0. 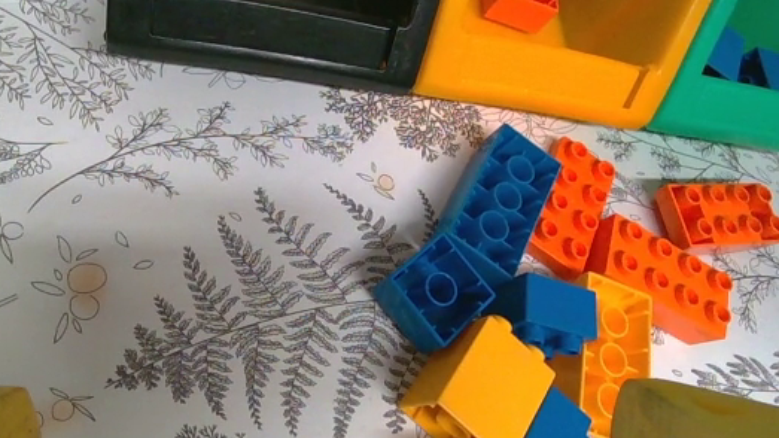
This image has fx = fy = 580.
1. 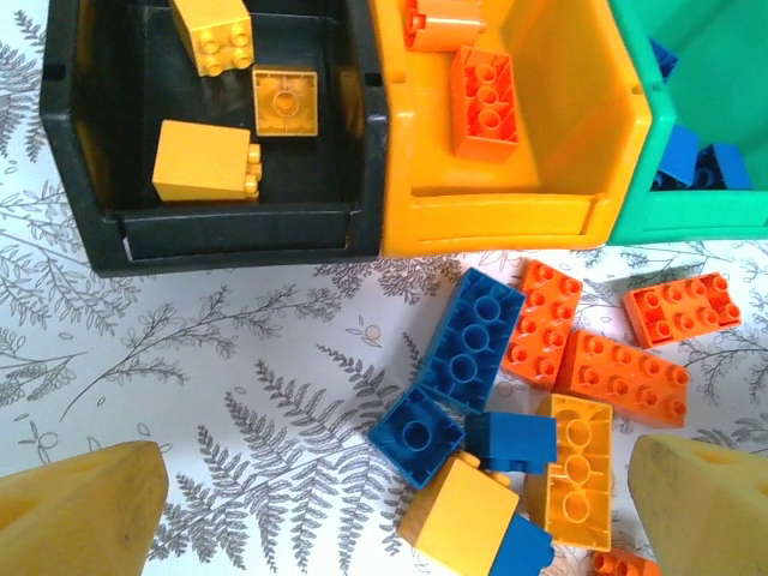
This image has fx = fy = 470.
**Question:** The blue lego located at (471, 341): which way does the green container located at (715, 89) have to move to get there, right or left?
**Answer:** Left.

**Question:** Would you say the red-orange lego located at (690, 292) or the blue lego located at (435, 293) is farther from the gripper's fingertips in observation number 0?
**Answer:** The red-orange lego.

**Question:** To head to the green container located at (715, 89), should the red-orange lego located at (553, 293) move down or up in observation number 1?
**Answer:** Up.

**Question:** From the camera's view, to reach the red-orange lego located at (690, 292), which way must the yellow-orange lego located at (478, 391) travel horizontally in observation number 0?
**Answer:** Right.

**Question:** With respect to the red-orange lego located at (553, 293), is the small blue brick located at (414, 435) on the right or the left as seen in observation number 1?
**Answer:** Left.

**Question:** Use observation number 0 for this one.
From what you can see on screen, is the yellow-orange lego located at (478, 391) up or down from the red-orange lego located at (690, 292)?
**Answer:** Down.

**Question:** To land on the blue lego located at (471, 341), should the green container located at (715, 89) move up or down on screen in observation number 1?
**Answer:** Down.

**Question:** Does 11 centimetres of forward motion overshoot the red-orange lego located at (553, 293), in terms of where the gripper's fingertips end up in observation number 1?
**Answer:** No.

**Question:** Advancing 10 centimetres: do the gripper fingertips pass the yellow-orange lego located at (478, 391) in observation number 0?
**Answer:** Yes.

